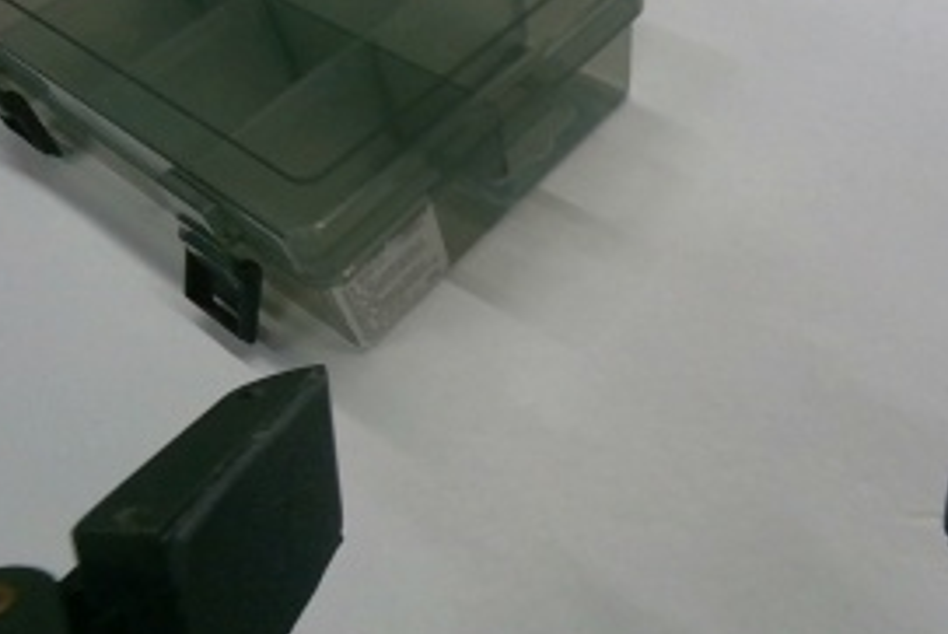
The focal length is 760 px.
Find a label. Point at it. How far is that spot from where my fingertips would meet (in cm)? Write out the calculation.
Where the fingertips would meet: pixel (632, 418), depth: about 11.2 cm
Label: pixel (386, 285), depth: about 20.0 cm
Ahead = object depth - fingertip depth = 20.0 - 11.2 = 8.8 cm
Right of the fingertips: about -5.7 cm
Down from the fingertips: about -3.0 cm
Straight-line distance = sqrt(ahead^2 + right^2 + down^2) = sqrt(8.8^2 + (-5.7)^2 + (-3.0)^2) = 10.9 cm
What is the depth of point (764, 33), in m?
0.270
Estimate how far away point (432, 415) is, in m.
0.199
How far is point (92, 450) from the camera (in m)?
0.201
